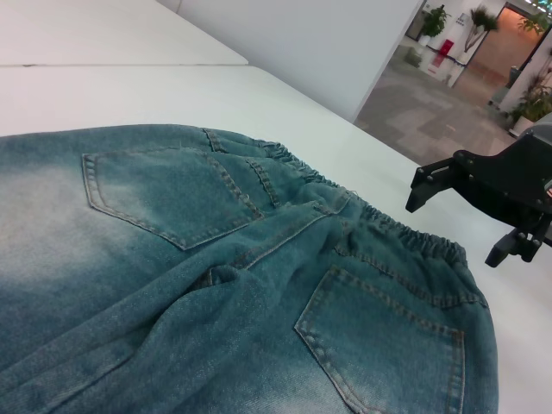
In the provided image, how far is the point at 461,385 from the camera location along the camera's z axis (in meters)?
0.35

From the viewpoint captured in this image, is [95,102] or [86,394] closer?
[86,394]

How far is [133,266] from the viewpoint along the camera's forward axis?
316 millimetres

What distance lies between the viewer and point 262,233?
0.37m

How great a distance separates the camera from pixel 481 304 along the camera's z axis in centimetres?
41.9

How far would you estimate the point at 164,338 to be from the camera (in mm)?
248

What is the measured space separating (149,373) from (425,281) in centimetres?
28.1

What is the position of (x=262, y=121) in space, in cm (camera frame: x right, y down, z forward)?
(-0.9, -11.3, 66.9)

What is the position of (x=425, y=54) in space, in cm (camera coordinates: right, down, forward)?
(179.1, -178.8, 610.2)

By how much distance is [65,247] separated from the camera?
30.4cm

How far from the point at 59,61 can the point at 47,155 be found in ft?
0.71

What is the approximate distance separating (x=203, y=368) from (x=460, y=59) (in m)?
6.38

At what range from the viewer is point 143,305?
258mm

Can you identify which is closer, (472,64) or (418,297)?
(418,297)

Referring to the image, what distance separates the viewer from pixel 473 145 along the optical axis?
4296 mm

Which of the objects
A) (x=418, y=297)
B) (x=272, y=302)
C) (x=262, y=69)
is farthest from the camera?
(x=262, y=69)

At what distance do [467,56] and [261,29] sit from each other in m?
5.69

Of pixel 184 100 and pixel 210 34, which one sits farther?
pixel 210 34

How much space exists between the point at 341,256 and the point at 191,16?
0.69 m

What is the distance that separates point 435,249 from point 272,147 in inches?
7.43

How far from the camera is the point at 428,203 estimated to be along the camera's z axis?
2.240ft

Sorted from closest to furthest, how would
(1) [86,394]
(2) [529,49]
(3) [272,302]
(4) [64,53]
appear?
(1) [86,394] < (3) [272,302] < (4) [64,53] < (2) [529,49]

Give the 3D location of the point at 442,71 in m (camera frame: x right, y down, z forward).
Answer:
(1.968, -1.590, 6.068)
